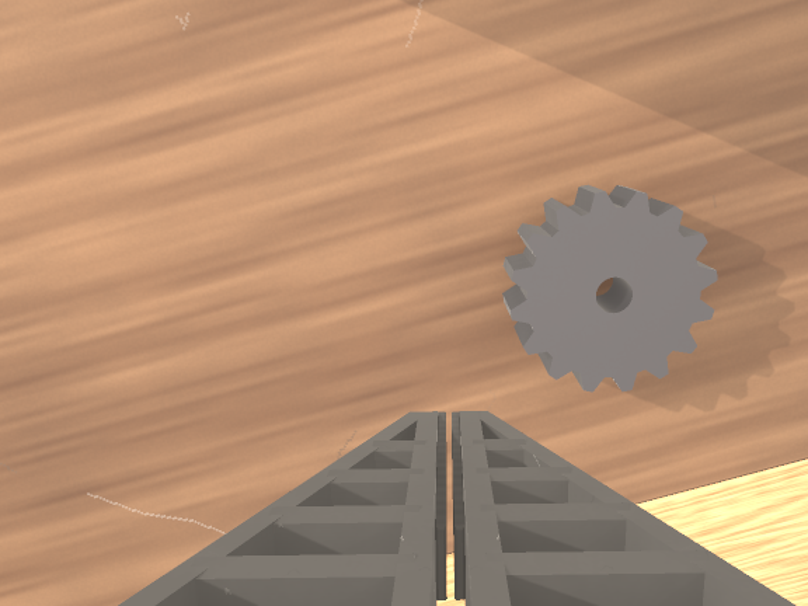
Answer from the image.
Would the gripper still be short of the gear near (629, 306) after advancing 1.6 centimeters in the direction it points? Yes.
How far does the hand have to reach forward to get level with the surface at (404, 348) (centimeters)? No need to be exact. 5 centimeters.
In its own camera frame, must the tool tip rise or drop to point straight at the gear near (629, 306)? Up.
